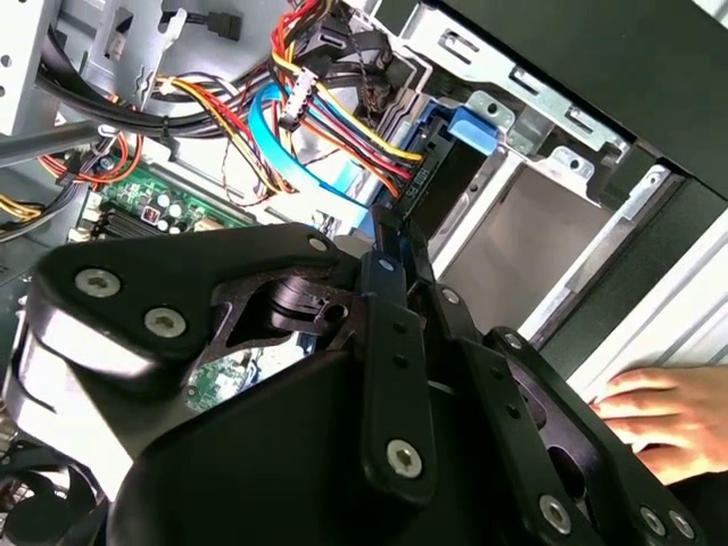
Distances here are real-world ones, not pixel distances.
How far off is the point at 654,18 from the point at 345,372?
0.131 m

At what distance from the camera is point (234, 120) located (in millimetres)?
225

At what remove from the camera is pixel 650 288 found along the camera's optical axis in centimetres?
15.8

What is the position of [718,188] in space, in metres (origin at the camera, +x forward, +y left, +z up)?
(0.144, -0.115, 0.027)

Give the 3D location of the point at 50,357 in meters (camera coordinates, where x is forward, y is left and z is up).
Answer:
(0.067, 0.047, -0.013)

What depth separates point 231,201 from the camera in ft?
1.027

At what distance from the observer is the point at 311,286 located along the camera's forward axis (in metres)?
0.108

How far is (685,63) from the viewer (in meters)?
0.130

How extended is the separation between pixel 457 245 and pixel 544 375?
71mm

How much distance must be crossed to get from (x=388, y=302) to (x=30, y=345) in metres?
0.066

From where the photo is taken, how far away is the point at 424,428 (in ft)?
0.234

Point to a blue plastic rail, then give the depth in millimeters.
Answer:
[469,125], 147 millimeters

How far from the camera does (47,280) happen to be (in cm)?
6.5

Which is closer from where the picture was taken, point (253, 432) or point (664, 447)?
point (253, 432)

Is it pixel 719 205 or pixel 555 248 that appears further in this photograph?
pixel 555 248

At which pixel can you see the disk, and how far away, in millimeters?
(439,181), 163 millimeters

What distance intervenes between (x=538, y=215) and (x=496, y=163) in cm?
9.5

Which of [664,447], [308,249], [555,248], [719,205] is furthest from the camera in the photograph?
[664,447]

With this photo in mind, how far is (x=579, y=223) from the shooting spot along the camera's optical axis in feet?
0.653
